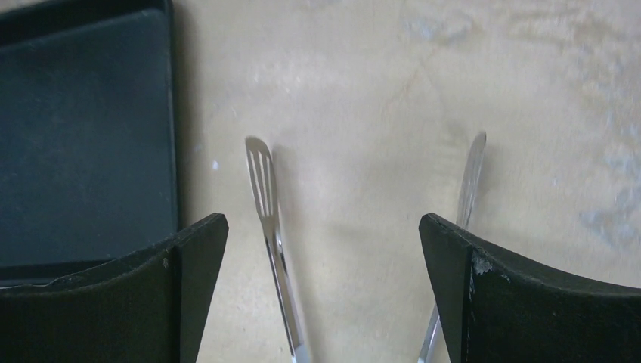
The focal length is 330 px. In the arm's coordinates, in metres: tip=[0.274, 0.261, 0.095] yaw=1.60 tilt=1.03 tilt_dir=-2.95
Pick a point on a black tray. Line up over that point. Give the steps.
Black tray: at (90, 203)
Where the gripper would land: (356, 221)
Error right in the image ≈ -0.234 m
Error up in the image ≈ 0.016 m
Image right, in the arm's axes = (cos(yaw), sin(yaw)) = (cos(1.60), sin(1.60)) = (-0.029, 1.000)
Image up, in the arm's axes = (-sin(yaw), cos(yaw)) = (-1.000, -0.029)
Move = error right × image right + error up × image up = -0.234 × (-0.029, 1.000) + 0.016 × (-1.000, -0.029) = (-0.009, -0.234) m
Goal = tip + move = (0.274, 0.261) + (-0.009, -0.234) = (0.265, 0.027) m
Distance to move = √((-0.009)² + (-0.234)²) = 0.234 m
Lined up before the move (within 0.02 m)? 0.234 ≥ 0.02, so no
